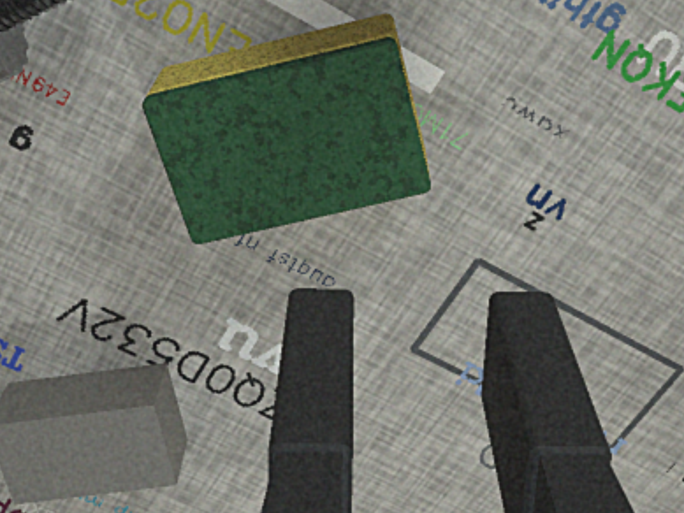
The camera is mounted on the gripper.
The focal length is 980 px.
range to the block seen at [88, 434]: 40 centimeters.
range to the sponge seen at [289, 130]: 33 centimeters.
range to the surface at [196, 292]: 41 centimeters.
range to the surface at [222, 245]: 39 centimeters.
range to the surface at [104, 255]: 40 centimeters.
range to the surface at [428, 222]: 39 centimeters.
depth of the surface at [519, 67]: 36 centimeters.
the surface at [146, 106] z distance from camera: 33 centimeters.
